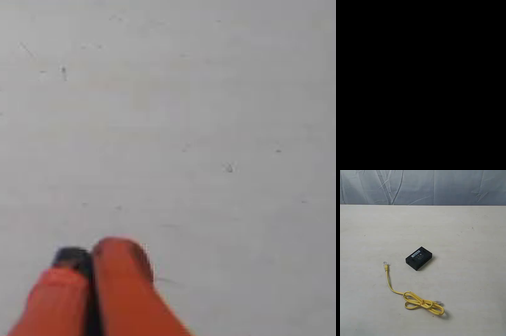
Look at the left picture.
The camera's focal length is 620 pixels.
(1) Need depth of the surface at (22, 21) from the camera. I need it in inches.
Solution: Around 23.7in
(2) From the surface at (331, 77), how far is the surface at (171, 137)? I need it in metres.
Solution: Around 0.149m
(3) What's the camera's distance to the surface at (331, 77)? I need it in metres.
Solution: Around 0.515m
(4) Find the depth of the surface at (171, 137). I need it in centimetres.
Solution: Around 45.3cm
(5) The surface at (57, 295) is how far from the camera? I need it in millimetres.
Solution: Around 95mm
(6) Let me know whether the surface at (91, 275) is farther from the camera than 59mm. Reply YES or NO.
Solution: YES
